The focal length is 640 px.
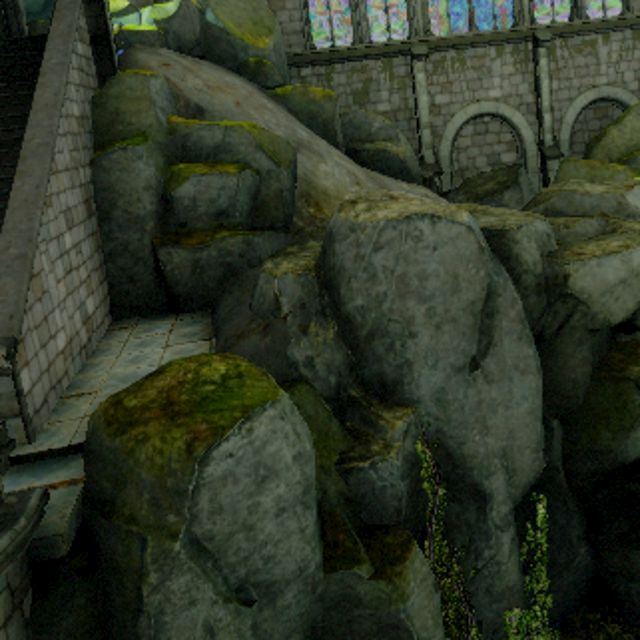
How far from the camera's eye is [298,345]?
32.7ft

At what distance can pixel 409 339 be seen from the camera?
9586mm

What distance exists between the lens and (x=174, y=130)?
14.3 m

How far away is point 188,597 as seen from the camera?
7.00 meters

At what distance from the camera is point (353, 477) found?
29.9ft

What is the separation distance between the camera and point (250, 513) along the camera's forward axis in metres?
7.44

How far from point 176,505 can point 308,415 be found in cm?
285

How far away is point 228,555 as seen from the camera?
24.1ft

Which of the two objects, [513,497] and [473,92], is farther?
[473,92]

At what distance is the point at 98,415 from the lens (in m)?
8.06

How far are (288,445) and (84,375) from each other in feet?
15.1

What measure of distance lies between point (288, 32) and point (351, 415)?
17205 millimetres

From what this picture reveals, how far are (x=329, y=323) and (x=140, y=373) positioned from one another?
3.13 m

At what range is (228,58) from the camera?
19.0 meters

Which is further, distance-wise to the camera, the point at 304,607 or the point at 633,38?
the point at 633,38

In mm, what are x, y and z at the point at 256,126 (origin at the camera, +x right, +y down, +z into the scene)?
(-1526, -4711, 15005)

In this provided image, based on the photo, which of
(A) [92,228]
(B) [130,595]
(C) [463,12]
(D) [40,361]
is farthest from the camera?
(C) [463,12]

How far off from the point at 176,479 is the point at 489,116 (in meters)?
20.9

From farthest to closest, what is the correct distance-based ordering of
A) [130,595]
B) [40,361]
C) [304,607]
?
[40,361] → [304,607] → [130,595]

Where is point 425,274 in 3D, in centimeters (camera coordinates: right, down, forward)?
(160, -72, 951)

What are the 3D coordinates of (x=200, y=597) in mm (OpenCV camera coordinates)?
(-1195, 2763, 7076)

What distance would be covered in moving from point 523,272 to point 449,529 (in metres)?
4.25
